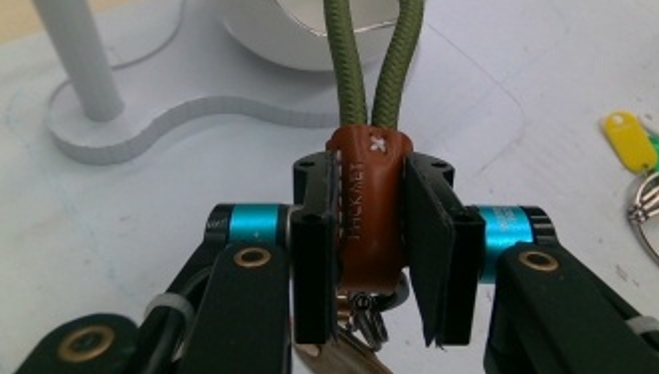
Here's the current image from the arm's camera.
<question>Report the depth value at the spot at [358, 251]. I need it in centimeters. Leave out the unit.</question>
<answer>8.7</answer>
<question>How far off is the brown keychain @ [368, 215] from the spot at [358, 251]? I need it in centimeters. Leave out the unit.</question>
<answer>0.7</answer>
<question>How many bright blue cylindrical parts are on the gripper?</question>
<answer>Two</answer>
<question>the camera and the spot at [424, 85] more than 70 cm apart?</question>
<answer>No</answer>
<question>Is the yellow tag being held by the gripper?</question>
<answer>No, the yellow tag is lying off to the right side.</answer>
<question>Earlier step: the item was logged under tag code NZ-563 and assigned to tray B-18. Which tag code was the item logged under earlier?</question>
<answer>NZ-563</answer>
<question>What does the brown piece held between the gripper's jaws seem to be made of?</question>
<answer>Leather</answer>
